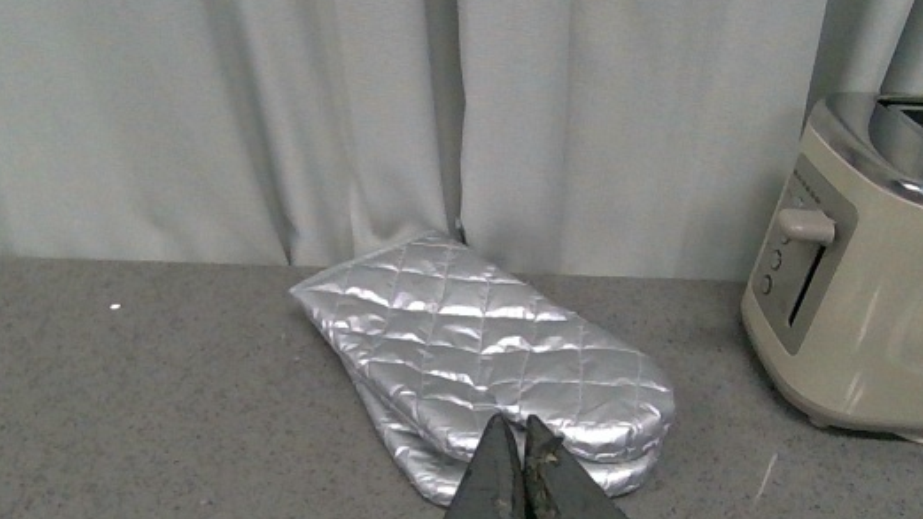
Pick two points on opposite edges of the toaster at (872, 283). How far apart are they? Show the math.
Physical span ≈ 22.2 cm
Edge pixels: (872, 94), (872, 431)
Span in the image = 431 - 94 = 337 px
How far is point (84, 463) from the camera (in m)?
0.437
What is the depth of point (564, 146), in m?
0.554
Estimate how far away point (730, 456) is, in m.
0.460
